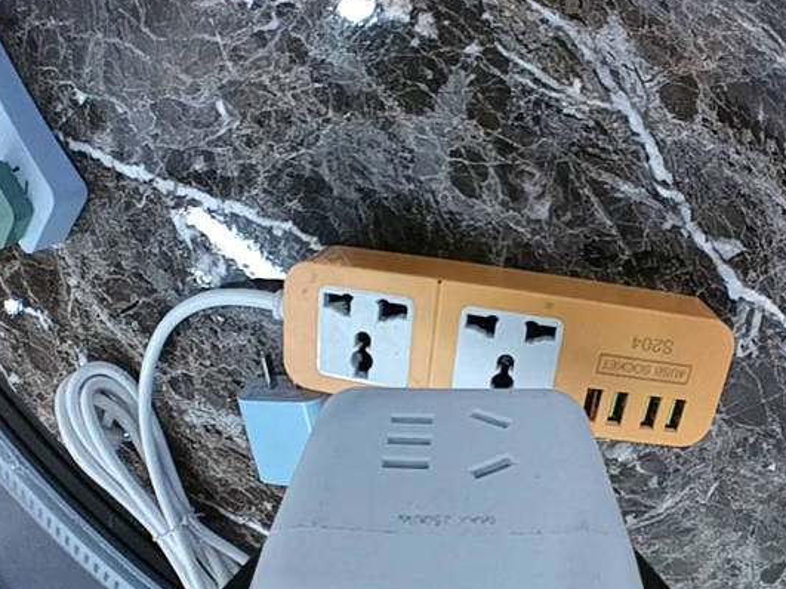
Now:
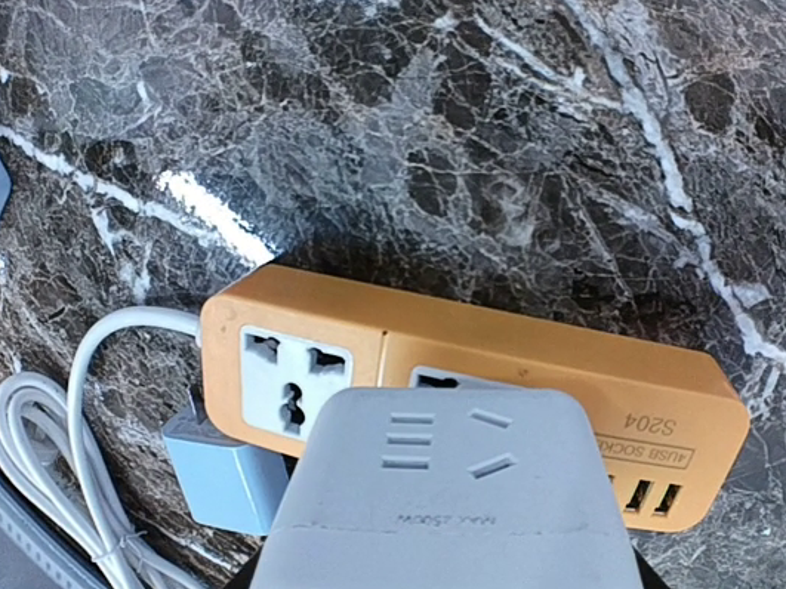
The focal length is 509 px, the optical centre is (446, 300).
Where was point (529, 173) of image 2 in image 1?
[543, 161]
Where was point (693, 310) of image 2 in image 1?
[682, 263]
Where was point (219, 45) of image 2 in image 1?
[290, 70]
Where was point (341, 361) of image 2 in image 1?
[404, 309]
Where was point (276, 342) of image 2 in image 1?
[349, 298]
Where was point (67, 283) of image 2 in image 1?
[142, 278]
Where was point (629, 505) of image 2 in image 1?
[644, 423]
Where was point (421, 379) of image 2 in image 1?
[469, 319]
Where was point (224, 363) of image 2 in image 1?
[303, 321]
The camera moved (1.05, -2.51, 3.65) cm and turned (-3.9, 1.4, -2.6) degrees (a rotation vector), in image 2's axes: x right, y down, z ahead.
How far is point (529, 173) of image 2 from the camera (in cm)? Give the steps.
Same point in image 1: (543, 161)
Lens distortion: small
Corrected for the turn = (543, 161) rotated by (3.9, -1.4, 2.6) degrees = (539, 128)
Parallax in y = 128 − 173 = -45 px
Pixels from centre = 128 − 300 = -172 px
Depth = (focal length × move down − pixels from centre × move ahead) / parallax = (509 × (-2.51) − (-172) × 3.65) / (-45) = (-1277.59 − (-627.8)) / (-45) = -649.79 / (-45) = 14.4 cm
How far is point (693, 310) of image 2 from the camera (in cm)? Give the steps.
Same point in image 1: (682, 263)
Lens distortion: too large to triangulate
Depth ≈ 14.3 cm
